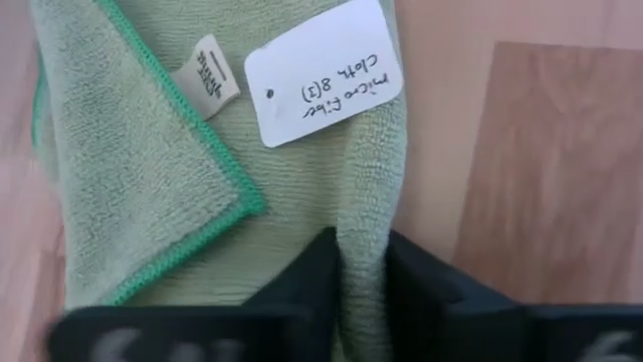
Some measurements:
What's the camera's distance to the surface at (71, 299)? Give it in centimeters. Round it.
11
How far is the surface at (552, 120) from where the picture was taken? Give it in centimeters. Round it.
9
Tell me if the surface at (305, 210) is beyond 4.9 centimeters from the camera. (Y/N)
Y.
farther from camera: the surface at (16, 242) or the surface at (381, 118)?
surface at (16, 242)
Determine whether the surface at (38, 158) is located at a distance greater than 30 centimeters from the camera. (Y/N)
N.
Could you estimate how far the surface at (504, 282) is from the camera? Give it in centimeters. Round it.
9
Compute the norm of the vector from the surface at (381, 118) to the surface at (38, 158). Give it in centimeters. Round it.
15
